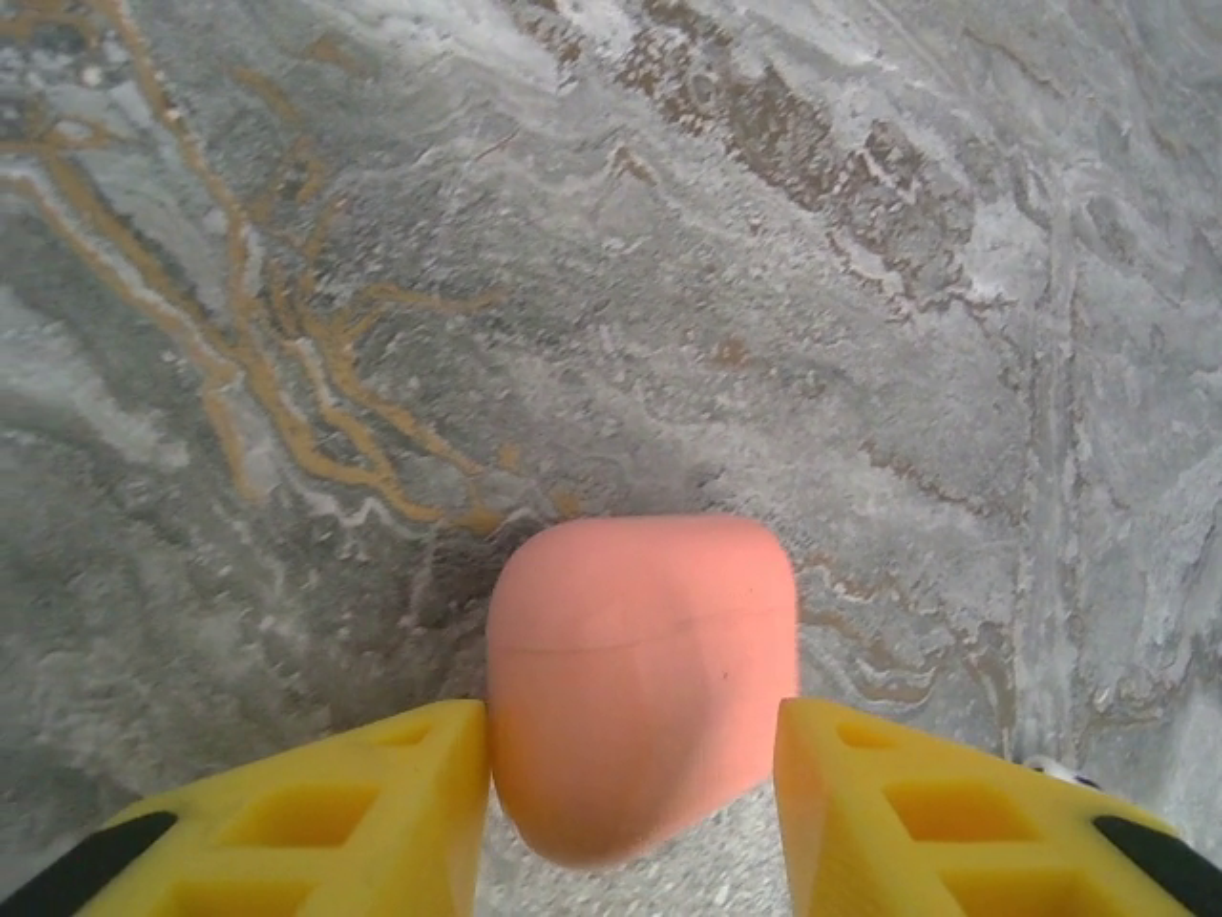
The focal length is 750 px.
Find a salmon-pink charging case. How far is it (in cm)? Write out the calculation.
Pixel: (642, 635)
Opposite edges: (639, 519), (648, 849)
Span in the image = √((648 − 639)² + (849 − 519)²) = 330 px
Physical span ≈ 4.4 cm
Depth = focal length × physical span ÷ span in the image = 750 × 4.4 ÷ 330 = 10.0 cm
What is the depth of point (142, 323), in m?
0.089
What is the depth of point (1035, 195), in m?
0.239
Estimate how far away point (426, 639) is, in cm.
10.7
